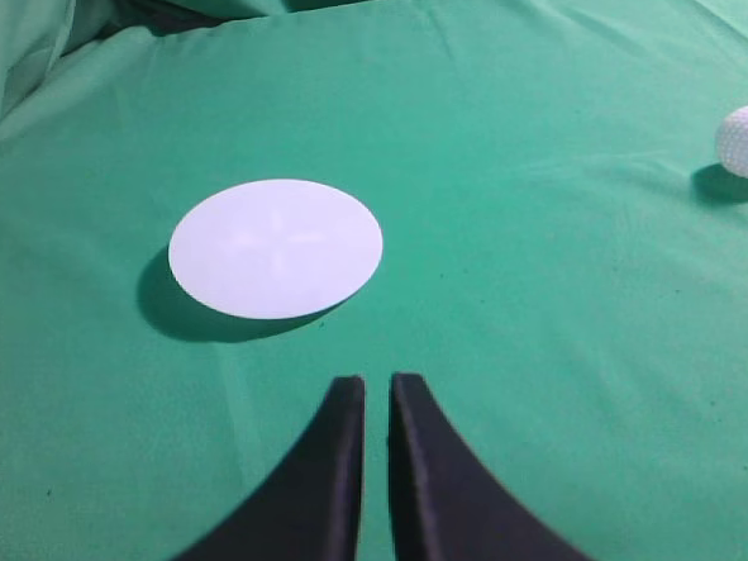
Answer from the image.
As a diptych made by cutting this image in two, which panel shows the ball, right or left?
right

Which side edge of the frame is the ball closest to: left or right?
right

